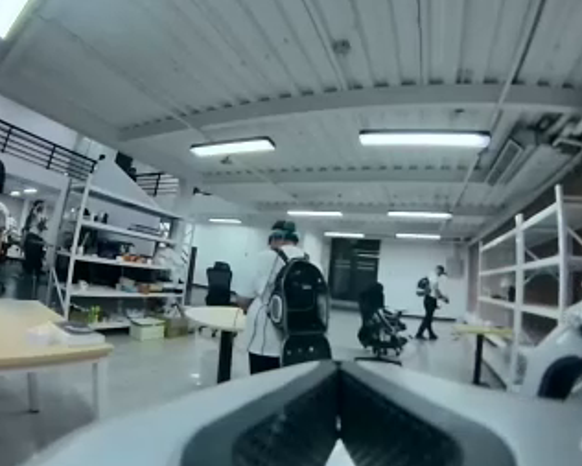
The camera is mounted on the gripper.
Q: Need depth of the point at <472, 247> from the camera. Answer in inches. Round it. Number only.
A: 161
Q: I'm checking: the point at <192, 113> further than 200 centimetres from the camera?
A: Yep
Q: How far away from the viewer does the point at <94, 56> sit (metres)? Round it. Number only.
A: 2.02
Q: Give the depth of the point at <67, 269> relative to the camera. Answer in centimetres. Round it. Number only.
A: 299
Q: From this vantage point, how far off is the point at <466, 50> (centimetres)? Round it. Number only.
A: 149
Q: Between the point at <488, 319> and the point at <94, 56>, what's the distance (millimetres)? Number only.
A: 6097
